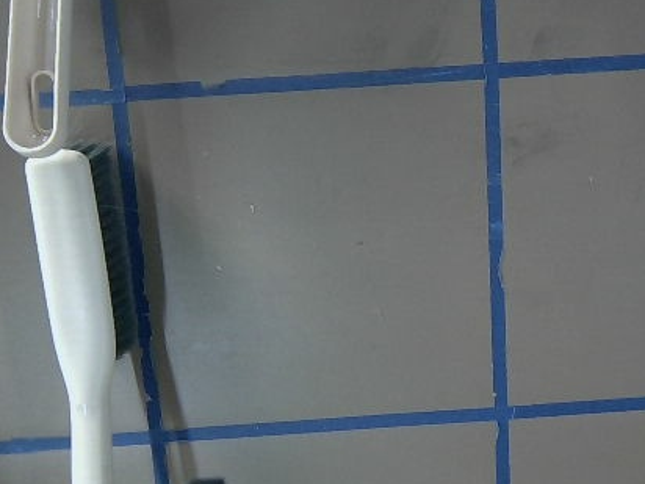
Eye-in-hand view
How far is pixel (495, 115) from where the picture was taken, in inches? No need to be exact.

Roughly 18 inches from the viewpoint.

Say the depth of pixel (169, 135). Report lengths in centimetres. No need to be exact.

49 centimetres, roughly.

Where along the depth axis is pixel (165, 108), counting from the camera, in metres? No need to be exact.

Roughly 0.48 metres from the viewpoint.

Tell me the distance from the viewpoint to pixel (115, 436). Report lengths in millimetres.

Its depth is about 533 millimetres.

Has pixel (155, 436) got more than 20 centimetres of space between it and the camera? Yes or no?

Yes

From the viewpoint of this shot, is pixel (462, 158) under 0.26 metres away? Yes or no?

No

